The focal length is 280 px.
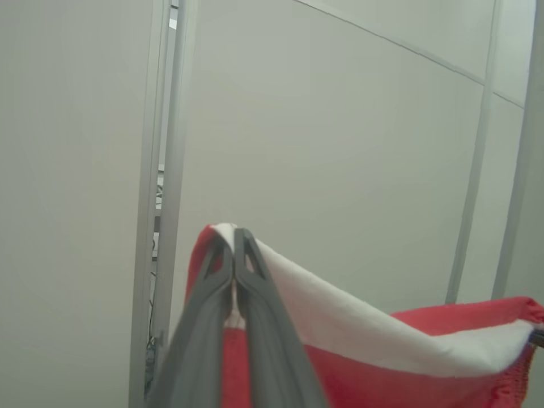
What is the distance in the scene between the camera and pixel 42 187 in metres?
0.38

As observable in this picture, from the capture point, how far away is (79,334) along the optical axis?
0.43m

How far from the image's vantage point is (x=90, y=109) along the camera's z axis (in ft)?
1.30

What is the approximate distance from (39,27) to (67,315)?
446mm

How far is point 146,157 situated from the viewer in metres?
0.45

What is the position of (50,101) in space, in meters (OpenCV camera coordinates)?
(-0.325, -0.151, 0.366)

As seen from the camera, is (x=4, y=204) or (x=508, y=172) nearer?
(x=4, y=204)

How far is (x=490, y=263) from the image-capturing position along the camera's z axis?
1016 mm

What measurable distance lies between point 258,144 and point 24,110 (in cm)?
39.3

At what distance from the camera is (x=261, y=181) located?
583mm

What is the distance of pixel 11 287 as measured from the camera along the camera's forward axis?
37.4 centimetres

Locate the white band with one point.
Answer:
(356, 335)

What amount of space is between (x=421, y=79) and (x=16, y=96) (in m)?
0.89

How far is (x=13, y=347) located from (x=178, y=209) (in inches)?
13.37

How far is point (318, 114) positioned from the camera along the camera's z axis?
0.63 meters

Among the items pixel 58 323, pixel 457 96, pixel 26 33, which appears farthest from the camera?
pixel 457 96

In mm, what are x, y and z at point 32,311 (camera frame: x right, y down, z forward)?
(-378, 172, 393)

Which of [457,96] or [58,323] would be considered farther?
[457,96]
